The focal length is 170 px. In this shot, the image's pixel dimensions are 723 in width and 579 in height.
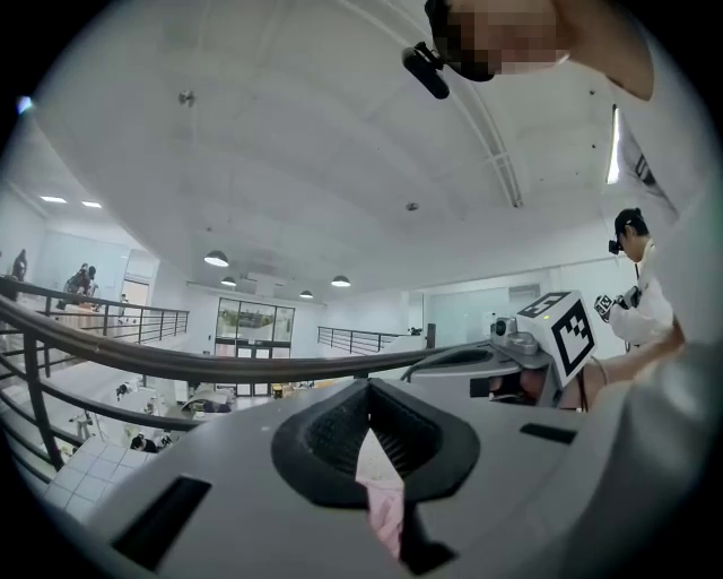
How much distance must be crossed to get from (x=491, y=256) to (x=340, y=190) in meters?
3.166

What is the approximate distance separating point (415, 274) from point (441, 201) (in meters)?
1.765

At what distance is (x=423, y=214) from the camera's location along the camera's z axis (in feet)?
11.455

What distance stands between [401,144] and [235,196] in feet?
11.068

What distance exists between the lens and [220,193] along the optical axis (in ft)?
8.882

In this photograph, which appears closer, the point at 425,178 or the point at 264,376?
the point at 264,376

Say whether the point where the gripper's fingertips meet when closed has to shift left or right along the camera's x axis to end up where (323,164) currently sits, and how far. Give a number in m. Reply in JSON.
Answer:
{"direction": "left", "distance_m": 0.637}

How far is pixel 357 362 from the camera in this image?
0.698 meters

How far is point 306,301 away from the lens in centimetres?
649.5

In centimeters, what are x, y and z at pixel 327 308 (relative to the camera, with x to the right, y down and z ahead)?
(-138.7, 69.3, 670.5)

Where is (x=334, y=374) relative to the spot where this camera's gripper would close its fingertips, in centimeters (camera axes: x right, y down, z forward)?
(-11.3, 27.7, 51.8)

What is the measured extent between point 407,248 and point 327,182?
2536 mm

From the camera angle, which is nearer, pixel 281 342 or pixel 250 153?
pixel 250 153

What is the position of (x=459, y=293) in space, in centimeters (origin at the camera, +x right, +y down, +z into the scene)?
(289.9, 7.8, 468.7)

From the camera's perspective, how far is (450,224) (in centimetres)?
346.2

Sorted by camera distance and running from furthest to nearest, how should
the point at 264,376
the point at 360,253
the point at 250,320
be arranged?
the point at 250,320, the point at 360,253, the point at 264,376

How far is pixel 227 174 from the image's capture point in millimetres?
2310

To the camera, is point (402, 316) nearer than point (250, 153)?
No

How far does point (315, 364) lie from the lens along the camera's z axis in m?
0.585

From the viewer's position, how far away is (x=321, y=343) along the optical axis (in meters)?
6.347

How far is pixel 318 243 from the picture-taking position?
4851 mm

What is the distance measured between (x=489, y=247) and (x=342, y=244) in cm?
375.0

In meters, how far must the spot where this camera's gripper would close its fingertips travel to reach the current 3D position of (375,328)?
5.113

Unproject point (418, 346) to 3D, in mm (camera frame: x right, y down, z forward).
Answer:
(1199, 1182, 3421)

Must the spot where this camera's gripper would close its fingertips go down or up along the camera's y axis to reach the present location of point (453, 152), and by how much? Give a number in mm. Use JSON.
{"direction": "up", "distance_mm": 2079}

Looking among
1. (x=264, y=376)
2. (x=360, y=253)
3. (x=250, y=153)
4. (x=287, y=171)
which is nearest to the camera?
(x=264, y=376)

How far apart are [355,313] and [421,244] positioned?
3095 mm
